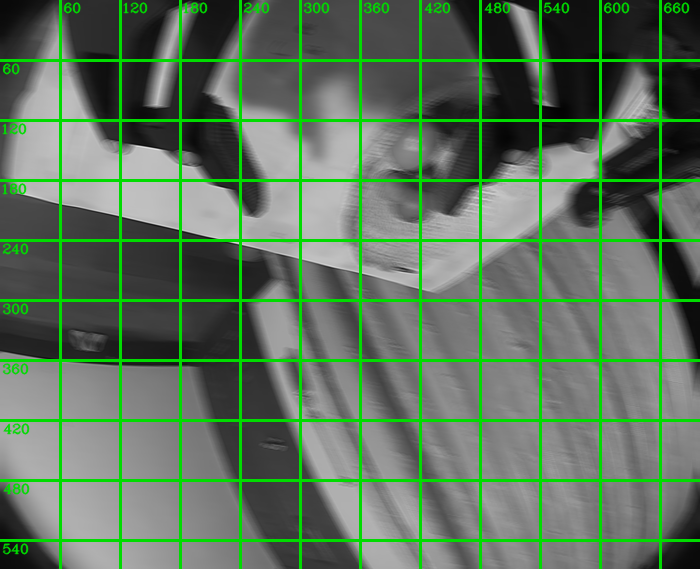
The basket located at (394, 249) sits 27 cm from the camera.
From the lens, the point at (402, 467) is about 72 cm away.
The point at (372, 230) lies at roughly 24 cm from the camera.
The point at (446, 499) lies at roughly 65 cm from the camera.
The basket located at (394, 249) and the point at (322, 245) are 7 cm apart.
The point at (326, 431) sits 107 cm from the camera.
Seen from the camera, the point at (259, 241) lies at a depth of 23 cm.
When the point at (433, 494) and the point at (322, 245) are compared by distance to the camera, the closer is the point at (322, 245).
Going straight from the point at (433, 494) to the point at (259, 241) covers 95 cm.
